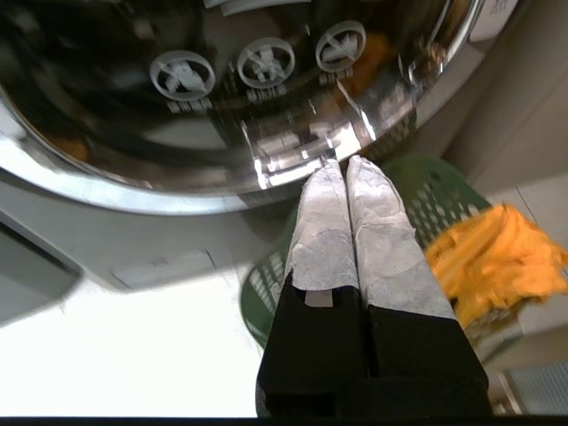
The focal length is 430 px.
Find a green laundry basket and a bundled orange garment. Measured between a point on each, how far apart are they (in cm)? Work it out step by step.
Green laundry basket: at (441, 199), depth ≈ 70.2 cm
Bundled orange garment: at (496, 260), depth ≈ 60.7 cm
Offset in the image plane ≈ 9.7 cm
Depth offset = 70.2 − 60.7 = 9.5 cm
Distance = √(offset in the image plane² + depth offset²) = √(9.7² + 9.5²) = 13.6 cm
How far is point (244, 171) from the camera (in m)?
0.528
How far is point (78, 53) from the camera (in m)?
0.309
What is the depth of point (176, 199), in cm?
50.7
